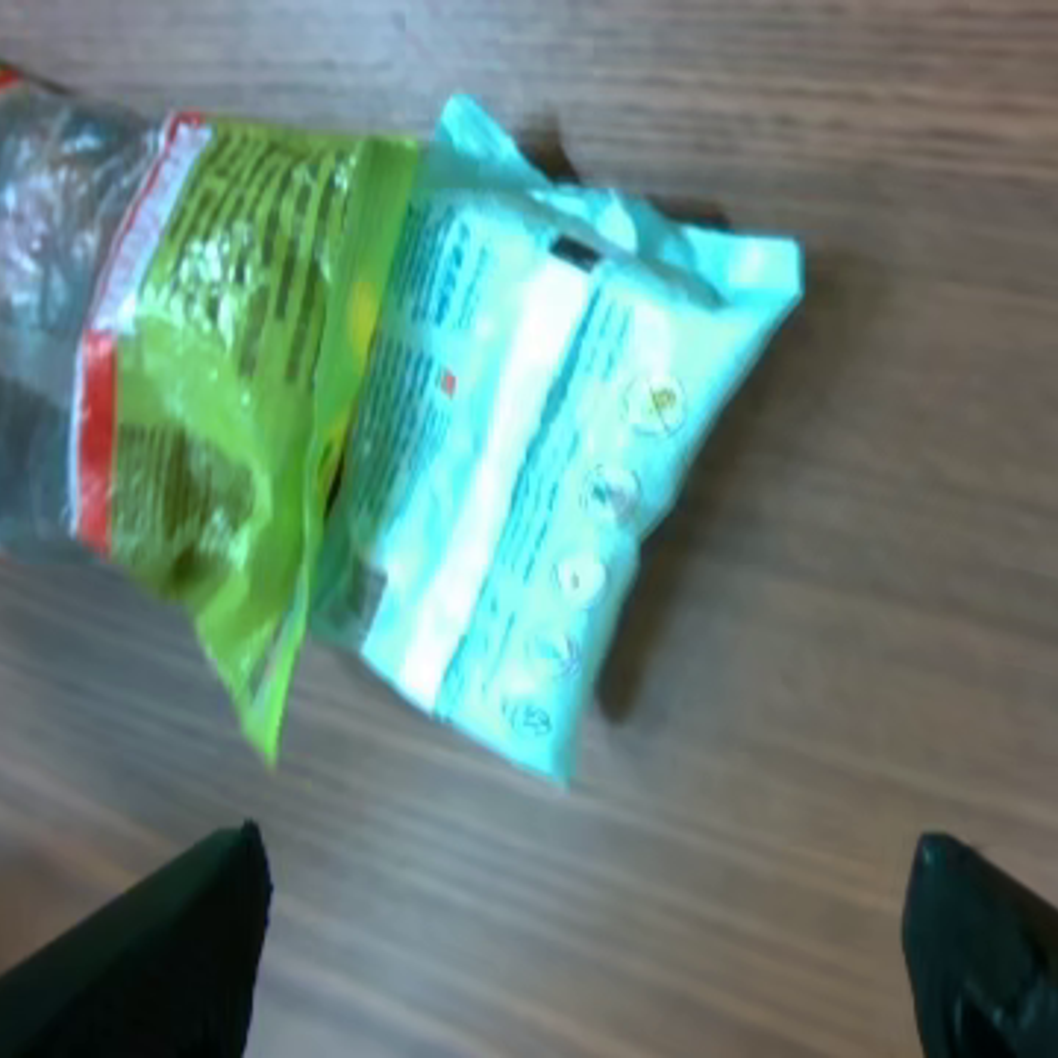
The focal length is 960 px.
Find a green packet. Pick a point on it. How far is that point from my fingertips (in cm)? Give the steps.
Where the fingertips would meet: pixel (582, 875), depth: about 9.5 cm
Green packet: pixel (583, 312), depth: about 17.1 cm
Ahead = object depth - fingertip depth = 17.1 - 9.5 = 7.6 cm
Right of the fingertips: about 0.0 cm
Down from the fingertips: about -7.3 cm
Total distance = sqrt(ahead^2 + right^2 + down^2) = sqrt(7.6^2 + 0.0^2 + (-7.3)^2) = 10.5 cm
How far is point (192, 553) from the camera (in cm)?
22.5
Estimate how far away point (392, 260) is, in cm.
18.7
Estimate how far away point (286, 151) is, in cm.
19.4
